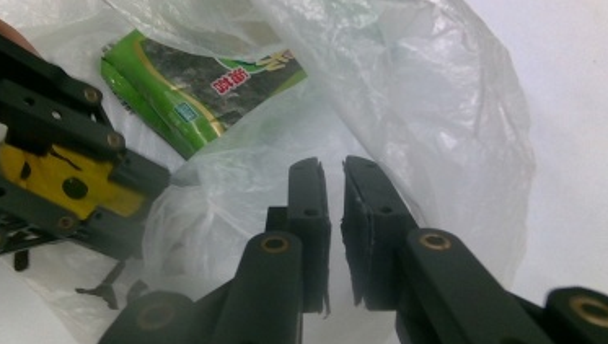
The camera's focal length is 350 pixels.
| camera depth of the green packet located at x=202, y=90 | 190 millimetres. |
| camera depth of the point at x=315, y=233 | 80 millimetres. |
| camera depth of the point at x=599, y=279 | 171 millimetres. |
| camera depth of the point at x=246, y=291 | 59 millimetres. |
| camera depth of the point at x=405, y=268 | 71 millimetres. |
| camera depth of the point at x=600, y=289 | 169 millimetres. |
